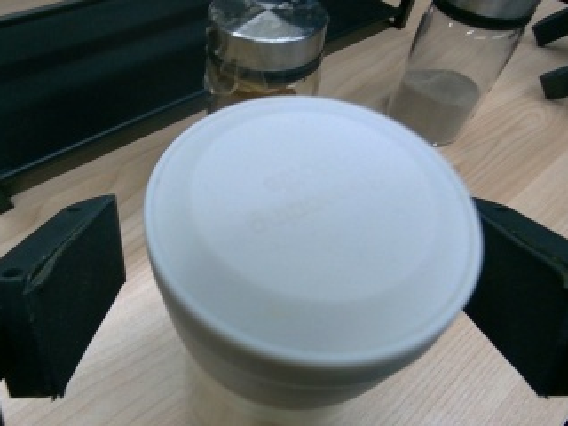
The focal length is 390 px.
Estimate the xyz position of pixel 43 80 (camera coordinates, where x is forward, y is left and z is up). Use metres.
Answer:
(0.274, 0.181, 0.100)

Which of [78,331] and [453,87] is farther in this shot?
[453,87]

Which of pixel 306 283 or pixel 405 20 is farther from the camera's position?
pixel 405 20

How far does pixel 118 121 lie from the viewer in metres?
0.253

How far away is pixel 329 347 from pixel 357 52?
363 mm

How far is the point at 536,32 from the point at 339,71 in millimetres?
211

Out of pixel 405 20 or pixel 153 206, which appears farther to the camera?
pixel 405 20

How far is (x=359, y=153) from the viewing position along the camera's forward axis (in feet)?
0.238

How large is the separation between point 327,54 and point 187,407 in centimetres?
31.1

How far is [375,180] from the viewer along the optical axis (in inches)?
2.70

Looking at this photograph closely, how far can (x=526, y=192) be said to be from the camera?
27.4 cm

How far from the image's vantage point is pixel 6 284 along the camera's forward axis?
2.33 inches

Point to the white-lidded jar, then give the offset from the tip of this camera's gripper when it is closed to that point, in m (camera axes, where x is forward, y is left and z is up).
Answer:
(313, 258), offset (-0.055, -0.004, -0.004)

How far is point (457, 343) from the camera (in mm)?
200

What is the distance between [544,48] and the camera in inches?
15.98

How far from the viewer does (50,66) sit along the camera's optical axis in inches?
11.25

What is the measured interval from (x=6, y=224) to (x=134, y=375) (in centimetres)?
12.0

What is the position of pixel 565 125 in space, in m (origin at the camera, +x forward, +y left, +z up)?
(0.327, -0.224, 0.070)
